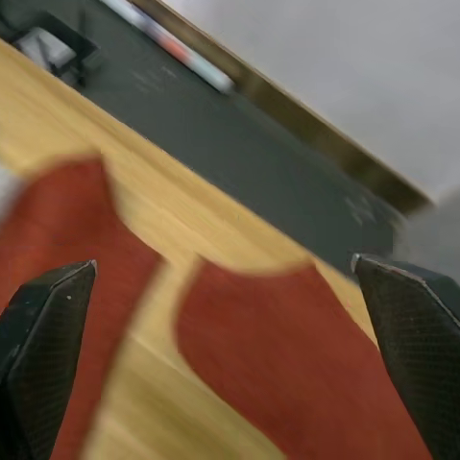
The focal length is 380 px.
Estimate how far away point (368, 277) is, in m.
0.10
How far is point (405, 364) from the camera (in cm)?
8.1
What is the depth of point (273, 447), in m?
0.17
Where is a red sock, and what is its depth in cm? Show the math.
Location: (294, 355)
Opposite edges: (244, 416), (359, 328)
Span in pixels = sqrt((359 - 244)^2 + (416 - 328)^2) = 145 px
Actual span: about 7.2 cm
Depth = focal length * actual span / span in pixels = 380 * 7.2 / 145 = 18.9 cm
